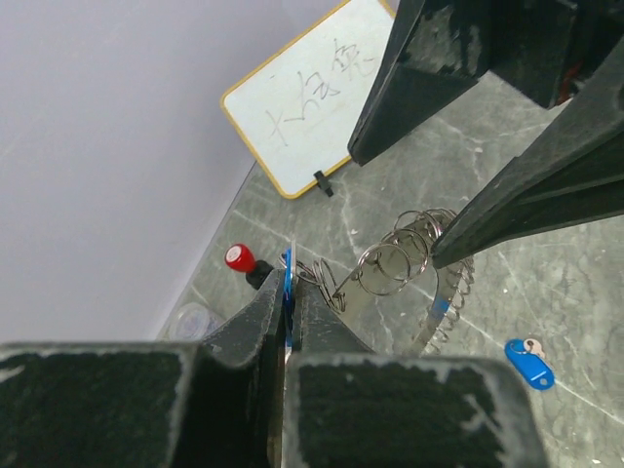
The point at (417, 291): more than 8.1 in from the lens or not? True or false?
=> true
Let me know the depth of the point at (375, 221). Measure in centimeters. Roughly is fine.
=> Maybe 52 cm.
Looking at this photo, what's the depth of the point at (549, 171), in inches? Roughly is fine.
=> About 4 in from the camera.
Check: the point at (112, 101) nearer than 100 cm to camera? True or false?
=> true
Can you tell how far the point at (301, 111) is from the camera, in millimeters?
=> Roughly 589 mm from the viewpoint.
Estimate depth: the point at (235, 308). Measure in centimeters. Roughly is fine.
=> The camera is 55 cm from the point at (235, 308).
